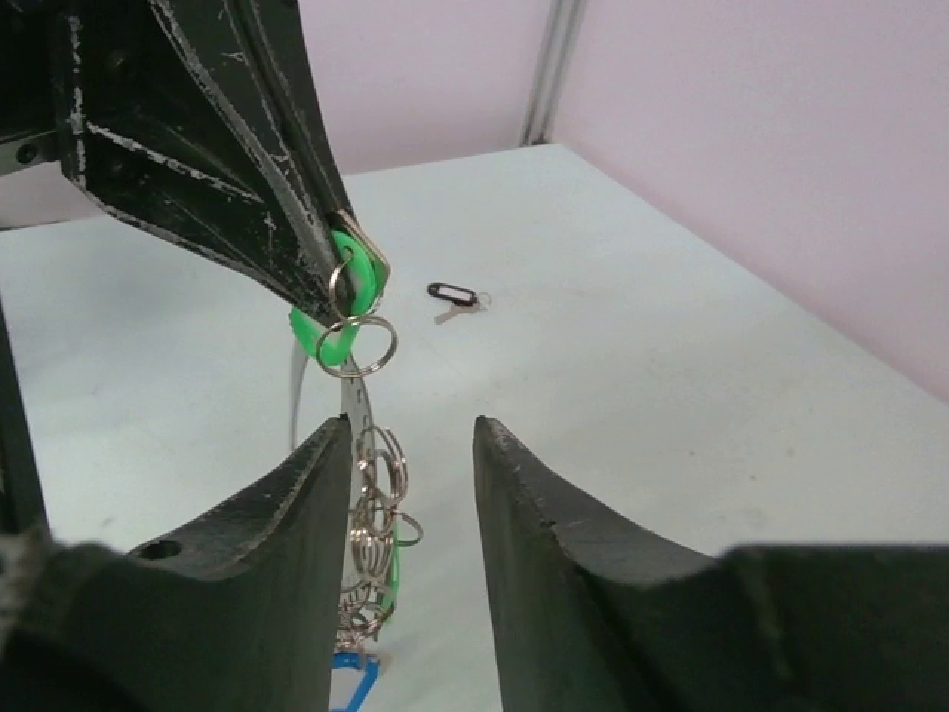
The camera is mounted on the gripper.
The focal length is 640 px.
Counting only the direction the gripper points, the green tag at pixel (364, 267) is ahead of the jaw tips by 1.5 in.
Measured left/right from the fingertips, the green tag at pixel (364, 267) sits 0.5 in to the left.
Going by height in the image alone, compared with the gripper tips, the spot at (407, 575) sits lower.
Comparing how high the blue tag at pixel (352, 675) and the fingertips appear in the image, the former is lower.
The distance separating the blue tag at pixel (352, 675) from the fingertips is 9.8 in.
